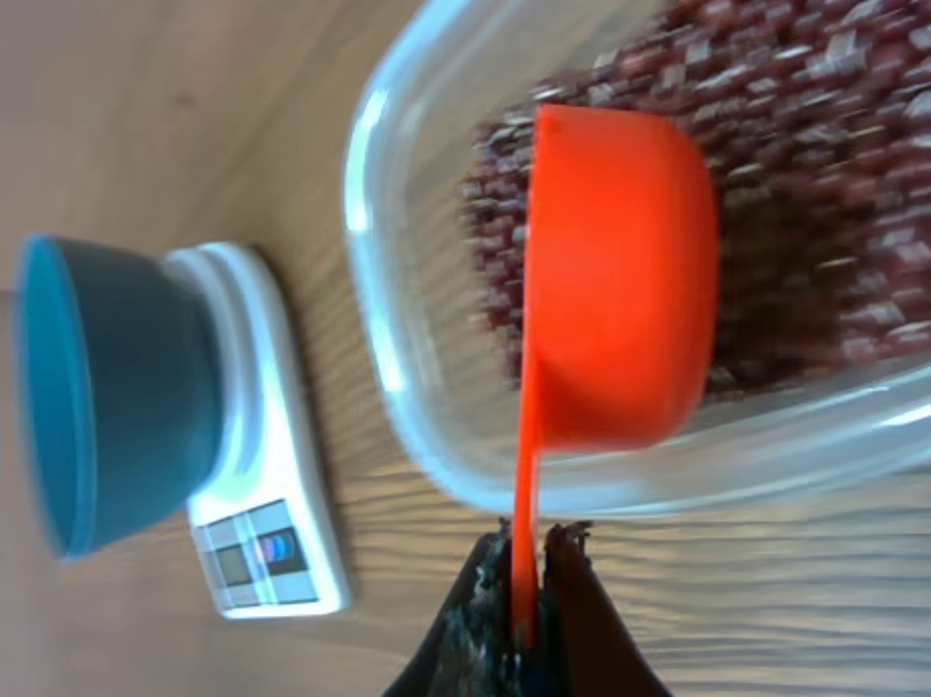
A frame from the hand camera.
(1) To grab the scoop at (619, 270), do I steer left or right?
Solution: right
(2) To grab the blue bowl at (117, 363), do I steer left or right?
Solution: left
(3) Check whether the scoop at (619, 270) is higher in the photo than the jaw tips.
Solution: yes
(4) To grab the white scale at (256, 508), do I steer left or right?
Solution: left
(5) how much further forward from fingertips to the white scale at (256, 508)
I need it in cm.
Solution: 21.1 cm
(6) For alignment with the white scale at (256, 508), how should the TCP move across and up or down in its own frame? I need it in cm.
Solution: 15.9 cm to the left and 16.5 cm down
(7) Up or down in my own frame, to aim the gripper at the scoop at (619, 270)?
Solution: up
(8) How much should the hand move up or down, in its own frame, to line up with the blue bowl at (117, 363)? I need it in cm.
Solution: 6.0 cm down
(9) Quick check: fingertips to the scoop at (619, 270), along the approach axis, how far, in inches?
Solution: 0.6 in
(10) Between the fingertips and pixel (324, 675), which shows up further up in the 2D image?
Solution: the fingertips
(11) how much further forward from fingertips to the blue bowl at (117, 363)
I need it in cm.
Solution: 18.0 cm
